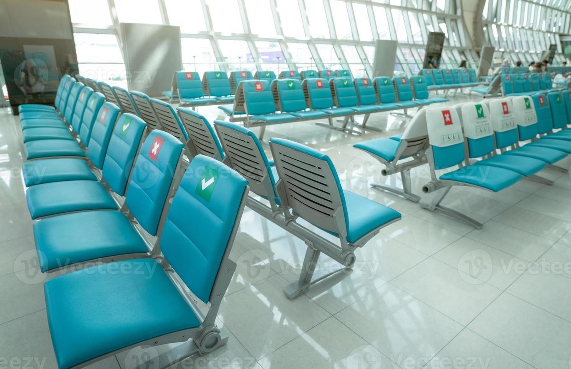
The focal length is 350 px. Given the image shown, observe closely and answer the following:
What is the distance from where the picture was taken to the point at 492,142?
313 cm

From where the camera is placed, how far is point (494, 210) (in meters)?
2.98

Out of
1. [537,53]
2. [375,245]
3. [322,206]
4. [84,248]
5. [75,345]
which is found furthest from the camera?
[537,53]

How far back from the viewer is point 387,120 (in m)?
6.80

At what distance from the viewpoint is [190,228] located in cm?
119

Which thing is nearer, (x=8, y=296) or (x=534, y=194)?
(x=8, y=296)

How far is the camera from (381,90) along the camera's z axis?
233 inches

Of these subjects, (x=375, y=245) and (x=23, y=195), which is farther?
(x=23, y=195)

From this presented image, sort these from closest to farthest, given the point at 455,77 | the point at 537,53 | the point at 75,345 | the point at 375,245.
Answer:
the point at 75,345 → the point at 375,245 → the point at 455,77 → the point at 537,53

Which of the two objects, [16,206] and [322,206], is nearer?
[322,206]

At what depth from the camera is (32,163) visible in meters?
2.38

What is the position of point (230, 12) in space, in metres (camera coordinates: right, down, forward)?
(-1.55, -4.84, 9.77)

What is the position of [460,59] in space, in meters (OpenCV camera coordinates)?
(8.60, -6.15, 16.86)

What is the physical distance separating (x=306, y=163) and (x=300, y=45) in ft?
34.0

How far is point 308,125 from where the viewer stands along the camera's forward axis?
6146 millimetres

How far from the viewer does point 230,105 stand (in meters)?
6.99

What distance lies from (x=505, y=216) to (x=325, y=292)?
75.8 inches

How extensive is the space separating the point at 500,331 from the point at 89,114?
3018 mm

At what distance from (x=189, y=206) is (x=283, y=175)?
737 millimetres

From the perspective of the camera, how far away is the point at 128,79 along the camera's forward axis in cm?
747

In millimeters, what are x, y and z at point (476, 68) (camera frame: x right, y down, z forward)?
(9145, -5541, 16385)

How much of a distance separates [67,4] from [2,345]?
7041mm

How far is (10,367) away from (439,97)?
441 inches
